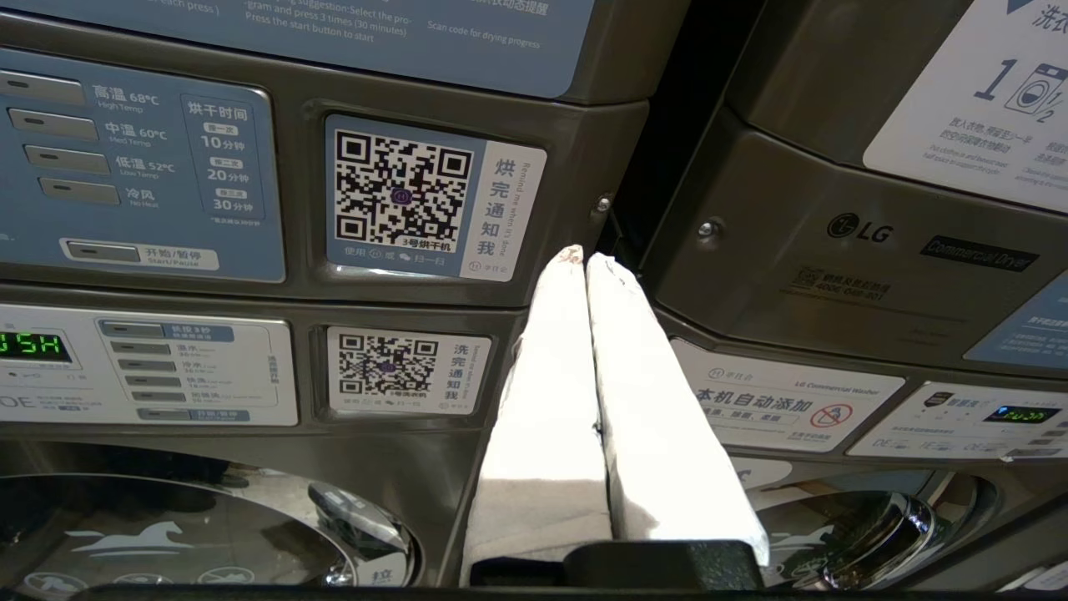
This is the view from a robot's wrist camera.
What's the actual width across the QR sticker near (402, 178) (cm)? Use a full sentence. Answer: To fit around the QR sticker near (402, 178), the fingers should spread 6 centimeters.
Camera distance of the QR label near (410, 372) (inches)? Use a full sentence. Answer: The range from the camera to the QR label near (410, 372) is 14 inches.
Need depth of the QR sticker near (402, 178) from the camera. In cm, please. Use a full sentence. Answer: The QR sticker near (402, 178) appears at a camera distance of 26 centimeters.
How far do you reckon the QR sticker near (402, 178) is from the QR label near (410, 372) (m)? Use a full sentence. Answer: From the QR sticker near (402, 178) to the QR label near (410, 372) it is 0.15 meters.
